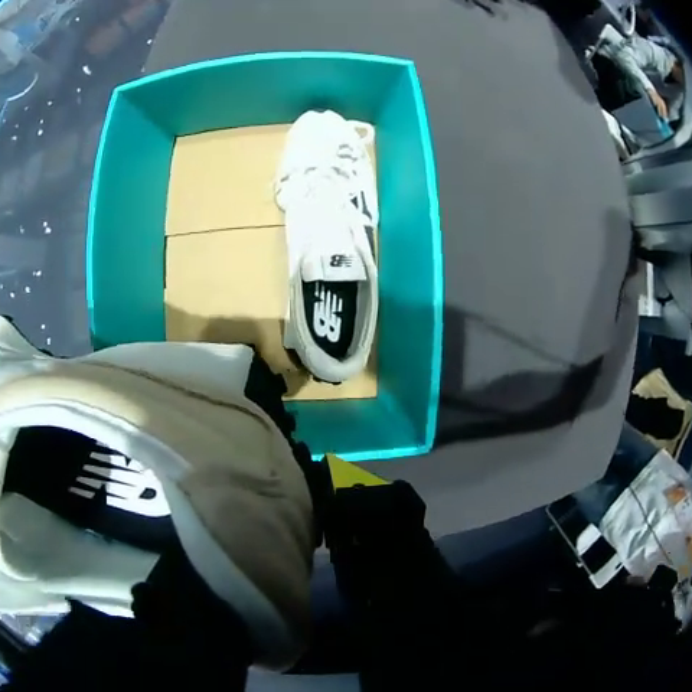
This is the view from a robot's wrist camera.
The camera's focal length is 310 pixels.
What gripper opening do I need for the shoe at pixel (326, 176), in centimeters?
Maybe 7.2 cm.
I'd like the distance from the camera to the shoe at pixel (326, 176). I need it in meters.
Roughly 0.249 m.
